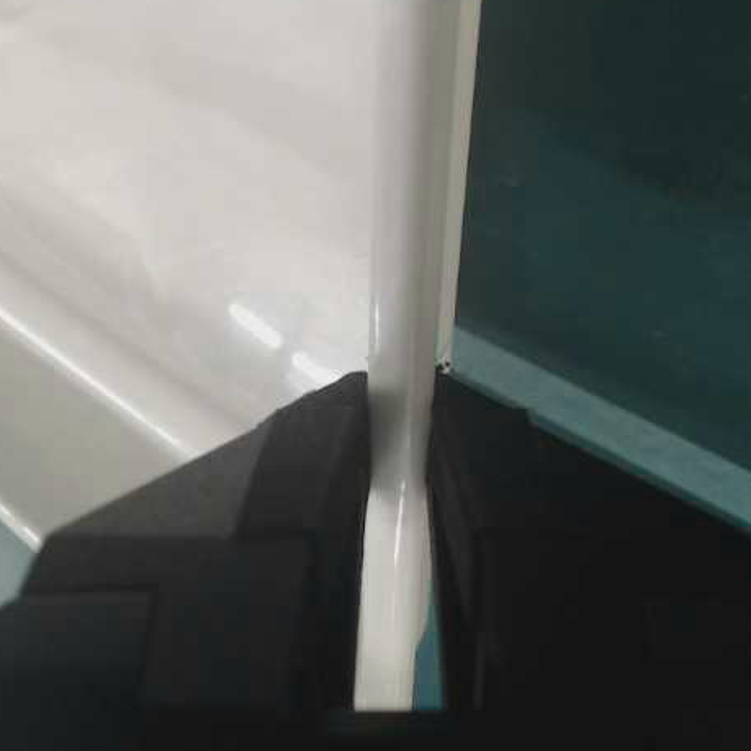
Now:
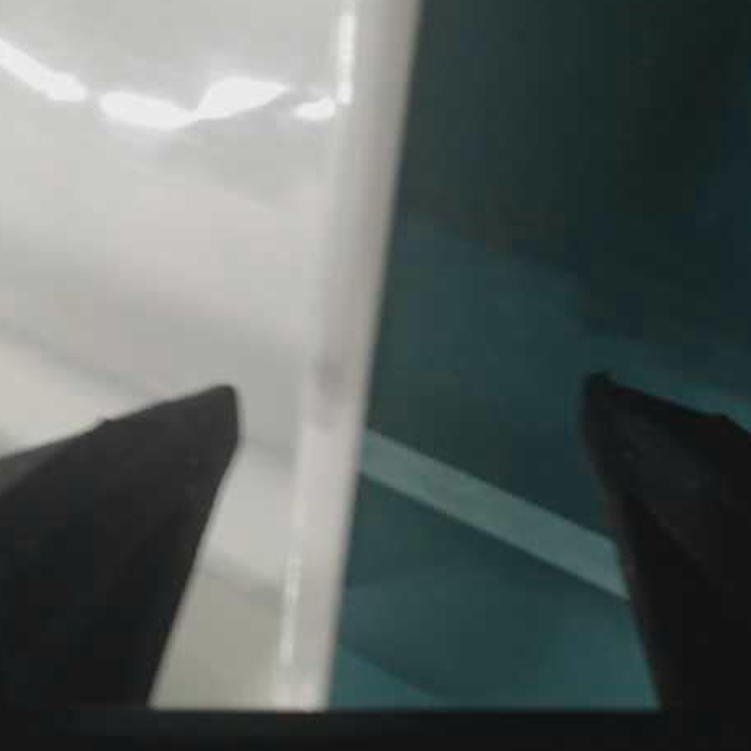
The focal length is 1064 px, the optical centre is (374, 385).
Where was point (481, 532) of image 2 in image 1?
[644, 471]
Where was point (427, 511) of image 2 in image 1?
[593, 449]
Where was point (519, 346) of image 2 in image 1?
[701, 293]
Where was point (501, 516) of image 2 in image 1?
[665, 456]
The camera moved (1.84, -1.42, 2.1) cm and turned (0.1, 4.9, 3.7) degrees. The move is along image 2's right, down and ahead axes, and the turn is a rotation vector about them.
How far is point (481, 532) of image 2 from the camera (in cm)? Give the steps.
Same point in image 1: (644, 471)
Lens distortion: small
Corrected for the turn = (644, 471) rotated by (-0.1, -4.9, -3.7) degrees = (554, 457)
Shift in y = 457 - 532 = -75 px
Pixels from centre = 457 - 385 = 72 px
Depth = (focal length * move down - pixels from centre * move ahead) / shift = (1064 * (-1.42) - 72 * 2.1) / (-75) = (-1510.88 - 151.2) / (-75) = -1662.08 / (-75) = 22.2 cm
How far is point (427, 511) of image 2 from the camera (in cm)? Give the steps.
Same point in image 1: (593, 449)
Lens distortion: small
Corrected for the turn = (593, 449) rotated by (-0.1, -4.9, -3.7) degrees = (503, 439)
Shift in x = 503 - 427 = 76 px
Pixels from centre = 503 - 374 = 129 px
Depth = (focal length * move right - pixels from centre * move ahead) / shift = (1064 * 1.84 - 129 * 2.1) / 76 = (1957.76 - 270.9) / 76 = 1686.86 / 76 = 22.2 cm
